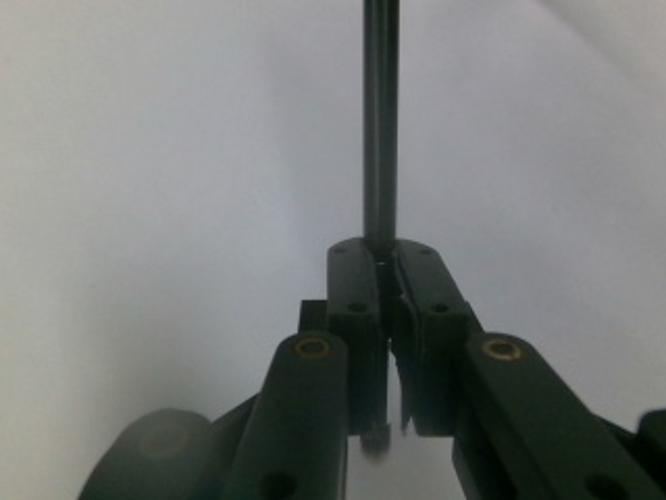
[INFO] nearer item, point (x=460, y=361) vs point (x=19, y=280): point (x=460, y=361)
[INFO] the pen near (x=381, y=123) to point (x=180, y=32) straight line (millimeters): 144
[INFO] line length point (x=460, y=361) to point (x=109, y=315) (millimeters): 137
[INFO] measured distance point (x=436, y=190) to point (x=542, y=386) (millimeters): 111
[INFO] the pen near (x=381, y=123) z distance from camera (millimeters): 81
[INFO] point (x=542, y=386) camera depth (millimeters): 59
[INFO] point (x=436, y=190) distance to camera (millimeters): 163
